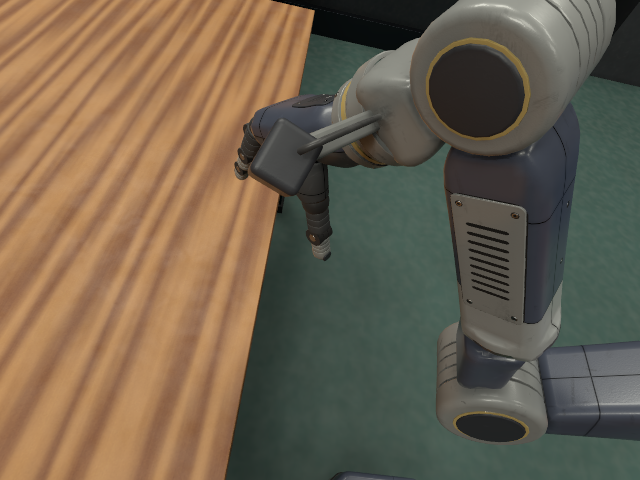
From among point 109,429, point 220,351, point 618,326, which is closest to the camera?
point 109,429

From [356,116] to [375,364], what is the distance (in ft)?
4.691

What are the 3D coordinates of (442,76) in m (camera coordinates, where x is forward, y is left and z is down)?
(0.162, -0.051, -0.068)

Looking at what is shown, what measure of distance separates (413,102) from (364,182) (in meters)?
1.919

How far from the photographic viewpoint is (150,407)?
0.500 meters

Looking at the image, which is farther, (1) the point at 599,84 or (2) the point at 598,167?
(1) the point at 599,84

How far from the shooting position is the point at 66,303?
55.7 cm

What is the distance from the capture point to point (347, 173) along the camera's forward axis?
6.889 feet

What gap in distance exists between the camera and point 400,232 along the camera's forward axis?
1924 millimetres

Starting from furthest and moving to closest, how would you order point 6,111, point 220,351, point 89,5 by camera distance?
1. point 89,5
2. point 6,111
3. point 220,351

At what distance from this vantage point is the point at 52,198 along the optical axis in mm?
653

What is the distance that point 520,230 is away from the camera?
0.654 ft

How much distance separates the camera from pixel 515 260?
21.6 centimetres

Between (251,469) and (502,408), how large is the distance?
3.775ft

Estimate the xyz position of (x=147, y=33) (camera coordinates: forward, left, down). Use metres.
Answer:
(0.981, 0.432, -0.517)

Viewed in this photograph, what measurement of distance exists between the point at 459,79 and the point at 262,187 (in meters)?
0.618

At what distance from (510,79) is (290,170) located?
8.9 cm

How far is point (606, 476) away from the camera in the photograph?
4.660 ft

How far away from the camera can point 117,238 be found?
0.632 m

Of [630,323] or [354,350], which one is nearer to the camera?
[354,350]

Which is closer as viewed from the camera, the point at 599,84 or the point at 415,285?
the point at 415,285

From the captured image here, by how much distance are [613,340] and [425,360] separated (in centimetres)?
93.8

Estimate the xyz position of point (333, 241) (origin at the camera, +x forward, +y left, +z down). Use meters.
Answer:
(1.817, -0.063, 0.007)
